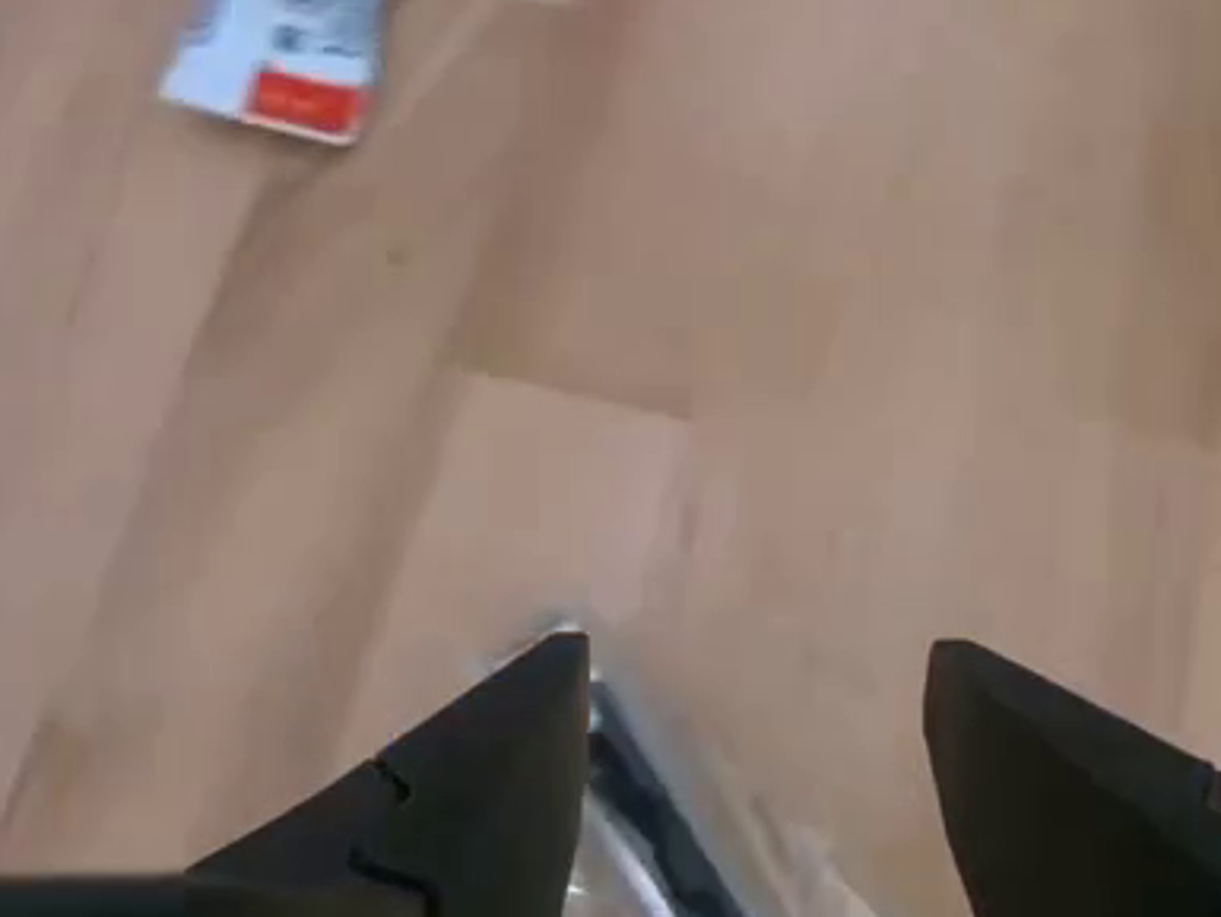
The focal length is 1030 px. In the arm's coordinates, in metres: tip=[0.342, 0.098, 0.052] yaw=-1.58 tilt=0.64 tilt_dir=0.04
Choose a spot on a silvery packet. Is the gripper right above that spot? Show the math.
Silvery packet: pixel (699, 861)
Where the gripper would land: (765, 714)
Error right in the image ≈ -0.011 m
Error up in the image ≈ -0.023 m
Image right, in the arm's axes = (cos(yaw), sin(yaw)) = (cos(-1.58), sin(-1.58)) = (-0.009, -1.000)
Image up, in the arm's axes = (-sin(yaw), cos(yaw)) = (1.000, -0.009)
Move = error right · image right + error up · image up = -0.011 · (-0.009, -1.000) + (-0.023) · (1.000, -0.009) = (-0.023, 0.011) m
Goal = tip + move = (0.342, 0.098) + (-0.023, 0.011) = (0.319, 0.109) m
Distance to move = √((-0.023)² + 0.011²) = 0.025 m
Lined up (within 0.02 m)? 0.025 ≥ 0.02, so no
